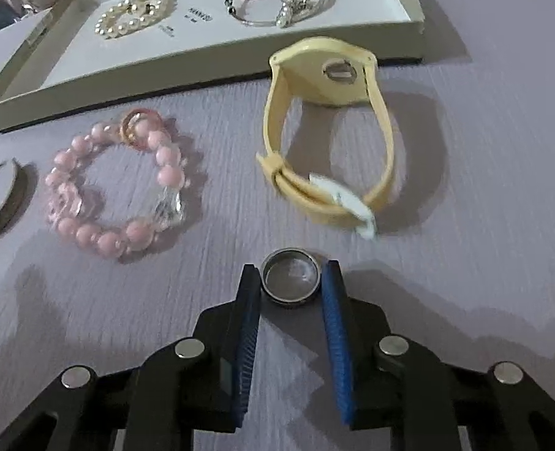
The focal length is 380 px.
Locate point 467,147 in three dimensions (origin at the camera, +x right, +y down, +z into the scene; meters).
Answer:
(0.086, -0.033, 0.152)

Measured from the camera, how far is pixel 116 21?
27.1cm

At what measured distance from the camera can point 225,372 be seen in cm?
7.8

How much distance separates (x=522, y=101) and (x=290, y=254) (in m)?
0.146

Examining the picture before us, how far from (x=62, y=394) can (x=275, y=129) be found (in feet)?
0.410

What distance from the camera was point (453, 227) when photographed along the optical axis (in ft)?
0.444

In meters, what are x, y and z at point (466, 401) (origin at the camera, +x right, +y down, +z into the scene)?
(0.039, 0.038, 0.066)

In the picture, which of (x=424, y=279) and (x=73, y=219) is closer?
(x=424, y=279)

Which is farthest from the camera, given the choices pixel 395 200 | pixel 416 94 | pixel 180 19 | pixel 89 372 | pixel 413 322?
pixel 180 19

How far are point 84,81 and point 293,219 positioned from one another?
14.7cm

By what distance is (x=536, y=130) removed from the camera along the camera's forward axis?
15.0 centimetres

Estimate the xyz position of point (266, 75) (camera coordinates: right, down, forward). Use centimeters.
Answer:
(-0.7, -8.2, 19.5)

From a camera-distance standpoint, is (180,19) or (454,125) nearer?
(454,125)

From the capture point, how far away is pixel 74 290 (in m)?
0.148

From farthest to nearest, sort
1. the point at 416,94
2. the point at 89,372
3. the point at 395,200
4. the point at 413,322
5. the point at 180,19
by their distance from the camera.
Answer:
the point at 180,19
the point at 416,94
the point at 395,200
the point at 413,322
the point at 89,372

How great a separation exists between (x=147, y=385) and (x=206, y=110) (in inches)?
6.00

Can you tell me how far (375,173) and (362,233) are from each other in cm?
2.9

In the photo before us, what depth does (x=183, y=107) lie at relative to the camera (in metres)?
0.194

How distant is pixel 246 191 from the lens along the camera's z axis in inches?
6.28

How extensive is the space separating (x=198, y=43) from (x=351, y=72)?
0.126 meters

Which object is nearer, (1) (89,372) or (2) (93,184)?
(1) (89,372)

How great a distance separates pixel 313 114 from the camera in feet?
0.576

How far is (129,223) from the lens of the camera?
6.23 inches
